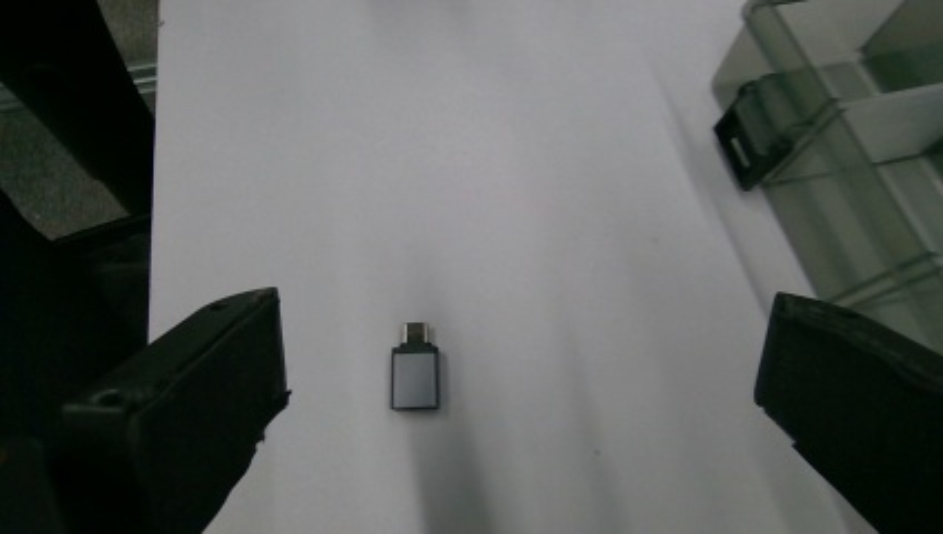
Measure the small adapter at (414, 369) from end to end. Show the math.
True span ≈ 2.6 cm
Opposite edges: (414, 323), (414, 408)
Span in the image = 408 − 323 = 85 px
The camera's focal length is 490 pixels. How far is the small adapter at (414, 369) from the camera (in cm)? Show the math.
Distance = focal length × true span ÷ span in the image = 490 × 2.6 ÷ 85 = 15.0 cm
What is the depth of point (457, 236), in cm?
17.0
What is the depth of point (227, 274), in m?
0.166
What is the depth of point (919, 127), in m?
0.155
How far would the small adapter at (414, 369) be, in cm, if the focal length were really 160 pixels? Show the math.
Distance = focal length × true span ÷ span in the image = 160 × 2.6 ÷ 85 = 4.9 cm
